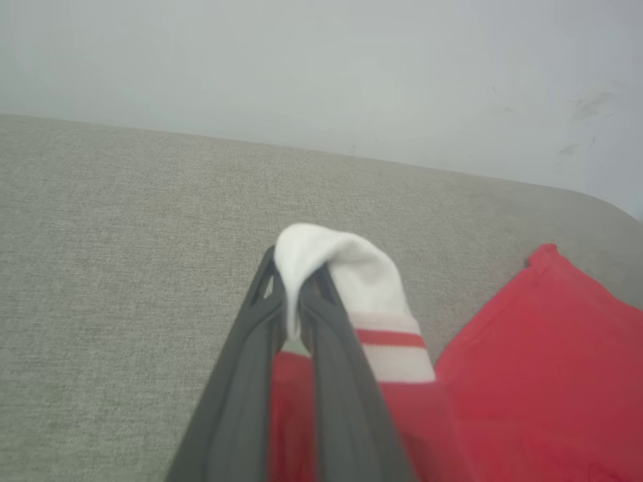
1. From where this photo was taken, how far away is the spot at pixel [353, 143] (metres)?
0.609m from the camera.
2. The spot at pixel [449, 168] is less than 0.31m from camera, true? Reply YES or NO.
NO
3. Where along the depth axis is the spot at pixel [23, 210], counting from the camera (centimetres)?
It's about 21.4cm away.
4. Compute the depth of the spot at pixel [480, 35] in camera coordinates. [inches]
Roughly 20.6in.
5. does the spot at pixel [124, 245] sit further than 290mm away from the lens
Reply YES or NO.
NO
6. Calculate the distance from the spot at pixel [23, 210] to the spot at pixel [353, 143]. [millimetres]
Around 504mm, point to point.
